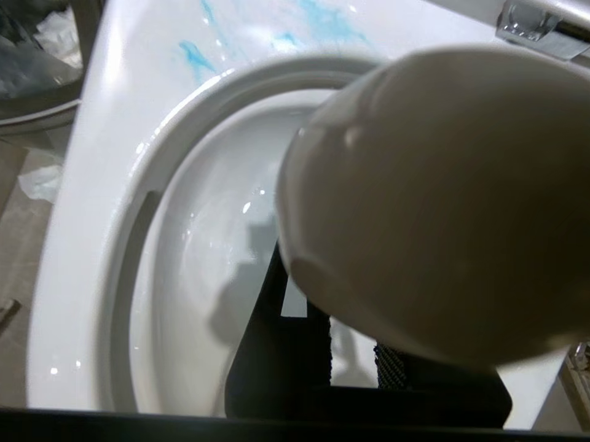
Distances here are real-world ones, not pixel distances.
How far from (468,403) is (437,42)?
26.6 cm

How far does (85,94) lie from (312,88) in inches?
6.66

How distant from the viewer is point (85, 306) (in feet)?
0.89

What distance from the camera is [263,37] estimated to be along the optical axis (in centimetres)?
27.4

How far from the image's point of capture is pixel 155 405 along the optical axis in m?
0.34

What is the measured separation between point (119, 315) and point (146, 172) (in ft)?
0.38

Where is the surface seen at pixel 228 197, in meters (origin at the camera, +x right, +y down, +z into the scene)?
(-0.065, -0.023, 0.400)

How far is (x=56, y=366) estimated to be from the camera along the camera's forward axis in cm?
27.1

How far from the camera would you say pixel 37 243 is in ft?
2.31

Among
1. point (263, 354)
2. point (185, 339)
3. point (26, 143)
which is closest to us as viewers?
point (263, 354)

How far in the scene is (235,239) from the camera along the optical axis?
1.374ft

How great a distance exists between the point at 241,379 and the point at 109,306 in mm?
249

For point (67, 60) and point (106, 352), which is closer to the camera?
point (106, 352)

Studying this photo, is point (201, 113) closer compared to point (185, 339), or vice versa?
point (201, 113)

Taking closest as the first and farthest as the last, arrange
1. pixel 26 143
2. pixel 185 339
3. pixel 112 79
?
pixel 112 79
pixel 185 339
pixel 26 143

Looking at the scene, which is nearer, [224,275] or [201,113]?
[201,113]

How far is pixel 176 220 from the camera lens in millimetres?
363

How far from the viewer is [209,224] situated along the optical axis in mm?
397

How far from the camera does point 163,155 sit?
0.959 feet

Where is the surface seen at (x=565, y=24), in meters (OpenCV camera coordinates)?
(0.178, -0.130, 0.254)

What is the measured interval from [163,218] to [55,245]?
0.09 metres

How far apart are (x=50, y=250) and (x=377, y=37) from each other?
26.6 centimetres

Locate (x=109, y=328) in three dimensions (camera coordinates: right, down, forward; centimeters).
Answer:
(-13.4, 7.8, 29.1)
